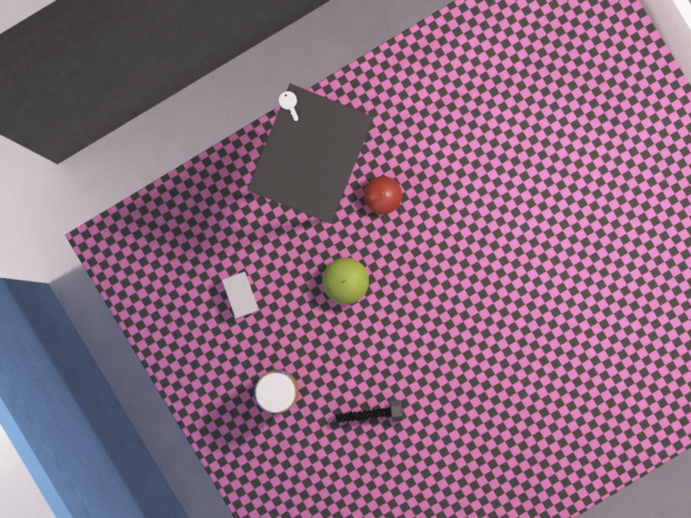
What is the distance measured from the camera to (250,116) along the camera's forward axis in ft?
12.956

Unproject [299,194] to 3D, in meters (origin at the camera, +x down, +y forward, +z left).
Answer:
(-0.099, 2.998, 0.071)

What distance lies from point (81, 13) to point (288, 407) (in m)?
0.740

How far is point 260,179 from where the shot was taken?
9.841ft

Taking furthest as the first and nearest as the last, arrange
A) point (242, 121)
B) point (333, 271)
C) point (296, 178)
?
point (242, 121)
point (333, 271)
point (296, 178)

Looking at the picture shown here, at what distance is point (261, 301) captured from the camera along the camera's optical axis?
3.263m

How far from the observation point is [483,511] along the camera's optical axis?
3.250 meters

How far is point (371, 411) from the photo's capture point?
3237mm

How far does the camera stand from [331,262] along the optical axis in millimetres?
3223

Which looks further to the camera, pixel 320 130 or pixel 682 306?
pixel 682 306

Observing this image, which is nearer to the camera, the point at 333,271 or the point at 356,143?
the point at 356,143

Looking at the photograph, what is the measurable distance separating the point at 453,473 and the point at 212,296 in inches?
19.77

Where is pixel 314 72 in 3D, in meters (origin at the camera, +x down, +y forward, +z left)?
(-0.380, 3.951, 0.062)

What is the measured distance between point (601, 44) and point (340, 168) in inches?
22.17

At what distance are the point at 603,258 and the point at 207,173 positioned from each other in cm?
68.0

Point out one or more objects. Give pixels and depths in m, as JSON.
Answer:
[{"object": "bolt", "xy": [373, 413], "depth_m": 3.234}, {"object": "jar", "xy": [276, 391], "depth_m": 3.138}]

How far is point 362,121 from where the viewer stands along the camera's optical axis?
300.1cm

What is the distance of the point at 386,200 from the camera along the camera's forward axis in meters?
3.209
